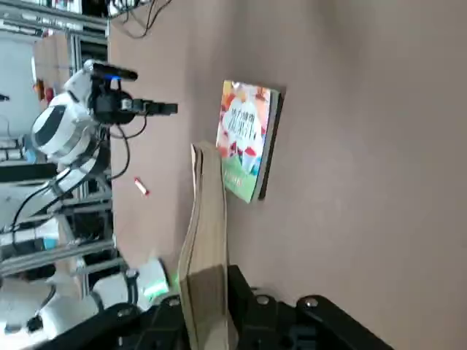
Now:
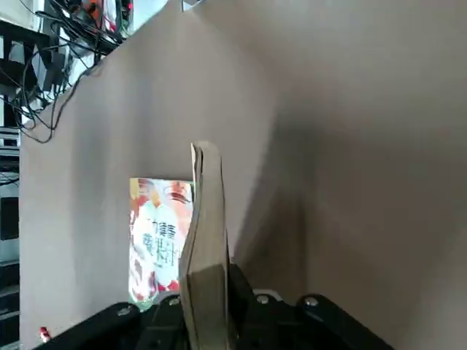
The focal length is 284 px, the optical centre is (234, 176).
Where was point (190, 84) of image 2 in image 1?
[277, 21]
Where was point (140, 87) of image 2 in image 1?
[236, 12]
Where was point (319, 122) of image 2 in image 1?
[352, 65]
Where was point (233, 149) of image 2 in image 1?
[300, 72]
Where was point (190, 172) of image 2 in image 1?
[268, 82]
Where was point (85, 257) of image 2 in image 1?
[177, 131]
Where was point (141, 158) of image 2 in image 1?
[232, 67]
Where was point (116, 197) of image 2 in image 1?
[208, 92]
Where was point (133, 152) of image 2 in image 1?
[226, 61]
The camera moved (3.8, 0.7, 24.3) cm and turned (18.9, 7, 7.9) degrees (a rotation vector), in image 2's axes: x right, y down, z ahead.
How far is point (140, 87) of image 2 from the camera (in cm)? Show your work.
Match in image 1: (236, 12)
Lens distortion: small
Corrected for the turn = (236, 12) rotated by (-18.9, -7, -7.9) degrees = (189, 122)
Parallax in x = 189 - 140 = 49 px
Pixels from centre = 189 - 234 = -45 px
Depth = (focal length * move right - pixels from centre * move ahead) / parallax = (284 * 3.8 - (-45) * 24.3) / 49 = (1079.2 - (-1093.5)) / 49 = 2172.7 / 49 = 44.3 cm
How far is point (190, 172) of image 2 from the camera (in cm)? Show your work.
Match in image 1: (268, 82)
Lens distortion: small
Corrected for the turn = (268, 82) rotated by (-18.9, -7, -7.9) degrees = (226, 178)
Parallax in x = 226 - 190 = 36 px
Pixels from centre = 226 - 234 = -8 px
Depth = (focal length * move right - pixels from centre * move ahead) / parallax = (284 * 3.8 - (-8) * 24.3) / 36 = (1079.2 - (-194.4)) / 36 = 1273.6 / 36 = 35.4 cm
